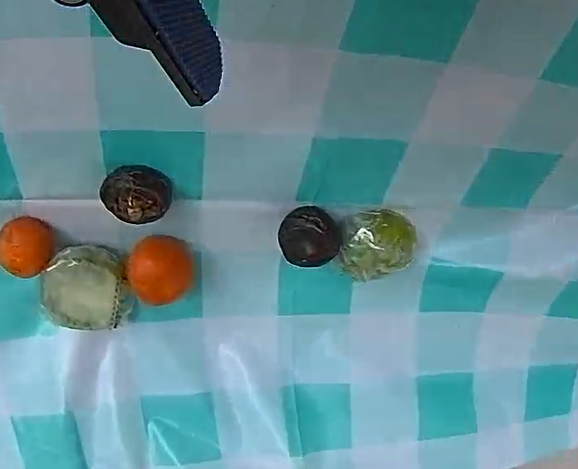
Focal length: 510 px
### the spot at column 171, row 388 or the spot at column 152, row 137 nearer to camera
The spot at column 152, row 137

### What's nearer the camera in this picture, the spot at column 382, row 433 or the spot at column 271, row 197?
The spot at column 271, row 197

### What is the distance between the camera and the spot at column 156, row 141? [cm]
26.3 centimeters

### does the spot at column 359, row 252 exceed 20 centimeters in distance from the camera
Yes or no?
Yes

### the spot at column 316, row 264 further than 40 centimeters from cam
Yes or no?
No

